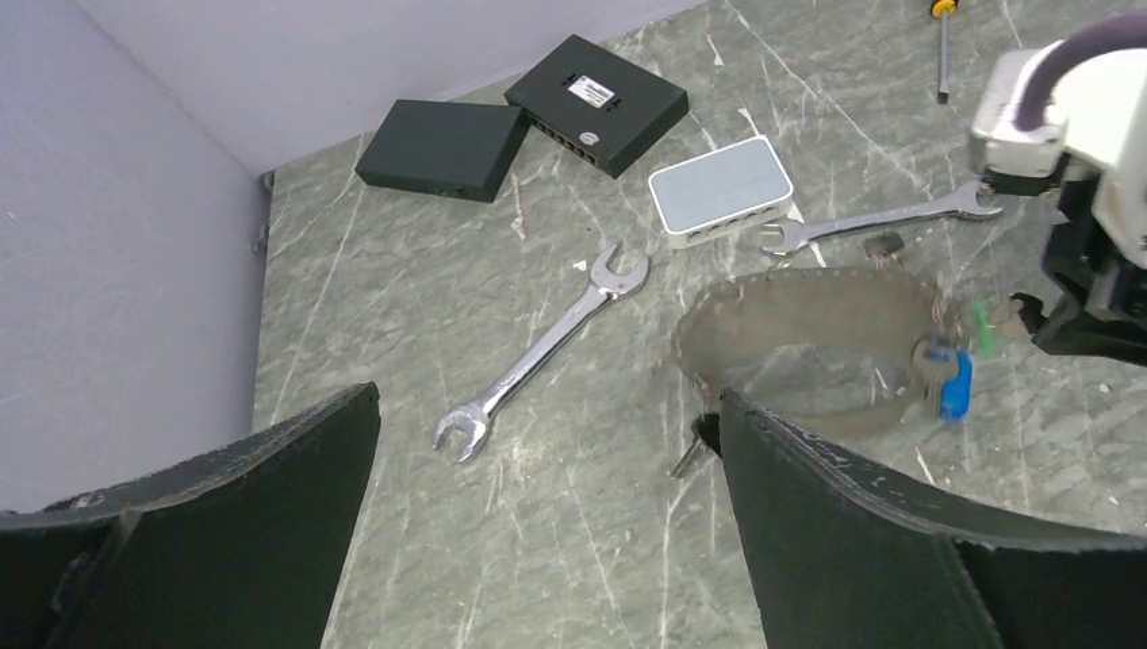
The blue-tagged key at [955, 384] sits 13.3 in from the camera.
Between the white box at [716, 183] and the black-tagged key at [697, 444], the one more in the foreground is the black-tagged key.
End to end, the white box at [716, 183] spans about 4.1 in.
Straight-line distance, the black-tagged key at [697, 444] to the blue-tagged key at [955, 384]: 6.3 in.
